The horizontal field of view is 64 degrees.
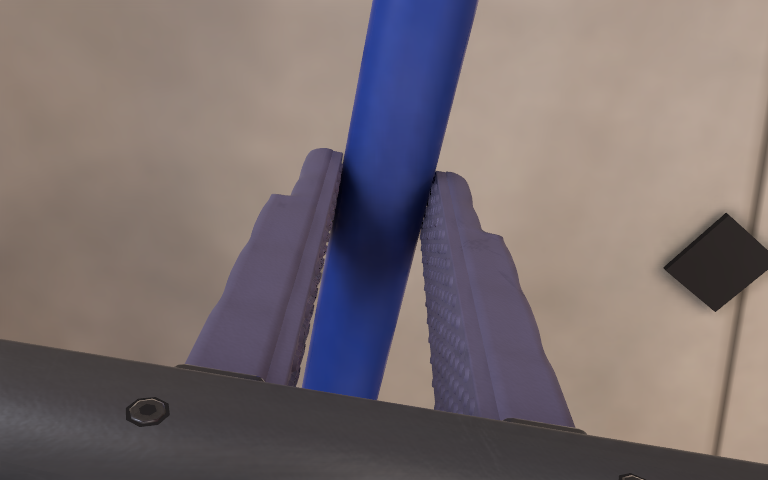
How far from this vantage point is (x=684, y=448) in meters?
0.471

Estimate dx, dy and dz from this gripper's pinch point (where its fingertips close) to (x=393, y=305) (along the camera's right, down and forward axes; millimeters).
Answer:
(4, 38, 6)

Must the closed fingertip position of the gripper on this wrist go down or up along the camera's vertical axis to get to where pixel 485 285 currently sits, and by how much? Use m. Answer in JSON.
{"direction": "down", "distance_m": 0.026}

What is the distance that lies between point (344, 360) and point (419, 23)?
0.117 meters

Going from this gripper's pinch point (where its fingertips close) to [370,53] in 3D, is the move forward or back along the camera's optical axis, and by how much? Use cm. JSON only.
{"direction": "back", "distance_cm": 2.9}

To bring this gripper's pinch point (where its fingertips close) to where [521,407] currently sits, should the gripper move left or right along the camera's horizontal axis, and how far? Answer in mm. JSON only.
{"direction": "right", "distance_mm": 23}

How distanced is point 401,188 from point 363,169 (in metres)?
0.013

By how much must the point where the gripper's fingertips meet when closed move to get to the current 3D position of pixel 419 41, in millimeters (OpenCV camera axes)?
(10, -40, -36)

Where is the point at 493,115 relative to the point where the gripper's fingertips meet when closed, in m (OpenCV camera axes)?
(0.065, -0.057, 0.153)

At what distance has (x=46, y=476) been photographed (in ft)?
0.198

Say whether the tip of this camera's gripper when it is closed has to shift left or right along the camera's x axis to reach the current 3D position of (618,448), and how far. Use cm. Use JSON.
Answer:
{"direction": "right", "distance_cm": 3.1}

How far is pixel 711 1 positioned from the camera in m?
0.332

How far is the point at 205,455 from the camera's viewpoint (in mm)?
66

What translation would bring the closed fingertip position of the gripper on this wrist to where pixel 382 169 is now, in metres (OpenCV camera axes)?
(0.000, -0.006, -0.020)

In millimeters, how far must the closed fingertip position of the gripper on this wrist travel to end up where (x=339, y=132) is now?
168

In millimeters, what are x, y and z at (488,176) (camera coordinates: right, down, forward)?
(64, -39, 378)

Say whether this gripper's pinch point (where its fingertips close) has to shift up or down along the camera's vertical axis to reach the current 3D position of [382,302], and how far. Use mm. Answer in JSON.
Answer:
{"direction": "down", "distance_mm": 37}

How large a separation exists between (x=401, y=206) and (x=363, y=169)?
0.055 ft

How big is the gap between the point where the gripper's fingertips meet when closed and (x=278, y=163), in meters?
0.183

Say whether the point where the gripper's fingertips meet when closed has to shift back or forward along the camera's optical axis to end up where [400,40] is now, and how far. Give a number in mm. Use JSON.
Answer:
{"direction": "back", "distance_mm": 36}
